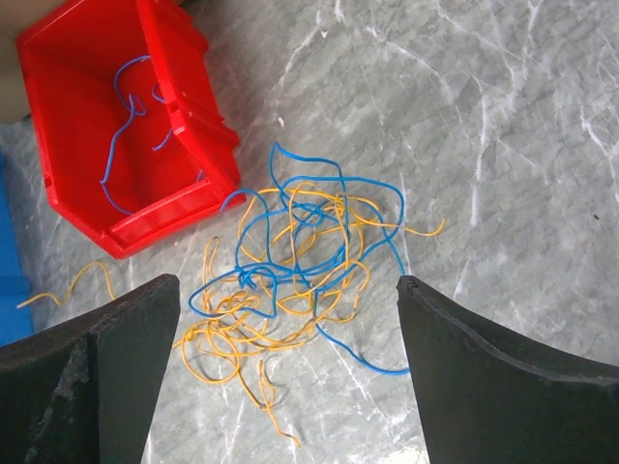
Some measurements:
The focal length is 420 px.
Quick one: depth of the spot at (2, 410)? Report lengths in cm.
6.2 centimeters.

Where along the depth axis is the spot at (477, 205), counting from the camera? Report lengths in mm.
265 millimeters.

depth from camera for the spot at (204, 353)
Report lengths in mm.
323 millimeters.

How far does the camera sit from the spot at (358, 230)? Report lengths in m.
0.290 meters.

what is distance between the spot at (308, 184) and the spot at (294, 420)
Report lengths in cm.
16.8 centimeters.

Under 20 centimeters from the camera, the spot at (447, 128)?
No.

